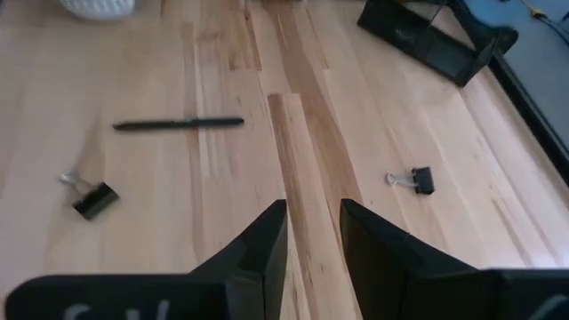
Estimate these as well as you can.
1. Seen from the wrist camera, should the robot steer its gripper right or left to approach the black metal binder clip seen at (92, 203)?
left
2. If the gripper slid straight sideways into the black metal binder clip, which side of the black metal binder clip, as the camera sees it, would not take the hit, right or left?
left
